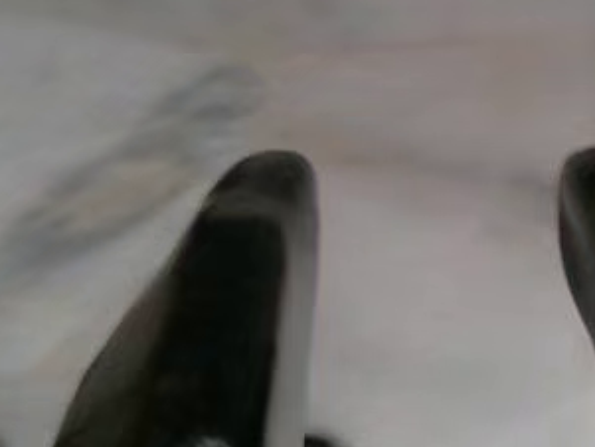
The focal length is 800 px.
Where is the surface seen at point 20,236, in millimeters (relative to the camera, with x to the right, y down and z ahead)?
(-243, 9, 721)

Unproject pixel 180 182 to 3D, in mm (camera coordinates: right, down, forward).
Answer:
(-105, -38, 725)

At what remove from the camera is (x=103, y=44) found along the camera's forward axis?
78.3 centimetres

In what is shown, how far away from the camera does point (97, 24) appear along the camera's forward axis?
788 mm

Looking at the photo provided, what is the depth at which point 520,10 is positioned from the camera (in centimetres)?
77.1

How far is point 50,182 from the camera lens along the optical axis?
2.426 feet

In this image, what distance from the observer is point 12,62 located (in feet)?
2.59

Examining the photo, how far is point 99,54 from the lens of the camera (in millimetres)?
781

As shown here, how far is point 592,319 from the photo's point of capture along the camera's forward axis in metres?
0.09

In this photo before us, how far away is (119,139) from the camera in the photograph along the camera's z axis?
0.75 metres

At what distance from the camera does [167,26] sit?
0.78 metres

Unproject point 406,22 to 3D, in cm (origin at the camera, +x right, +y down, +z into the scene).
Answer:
(10.6, -19.9, 77.1)
